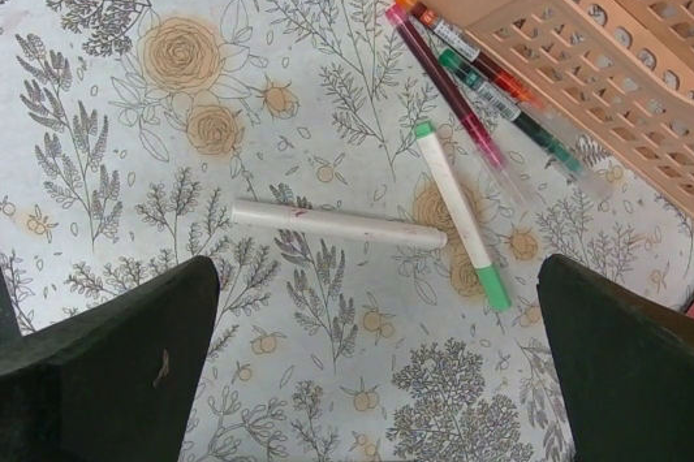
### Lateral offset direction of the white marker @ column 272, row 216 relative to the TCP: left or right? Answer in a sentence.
The white marker @ column 272, row 216 lies to the gripper's left.

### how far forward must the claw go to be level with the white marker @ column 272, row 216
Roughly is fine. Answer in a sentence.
Measured along the approach axis, the fingertips are short of the white marker @ column 272, row 216 by 10cm.

